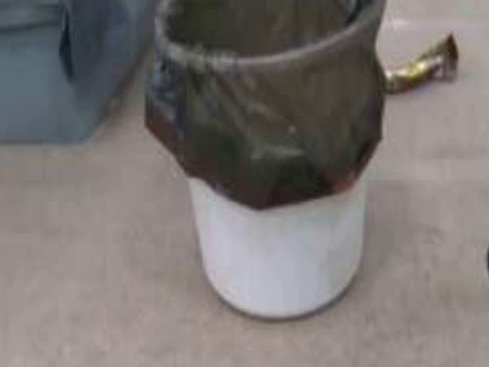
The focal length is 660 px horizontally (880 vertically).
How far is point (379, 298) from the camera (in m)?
0.72
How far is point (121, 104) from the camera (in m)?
1.20
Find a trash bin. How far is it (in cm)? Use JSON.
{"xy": [268, 84], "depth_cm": 59.4}
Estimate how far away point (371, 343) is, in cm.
67.7
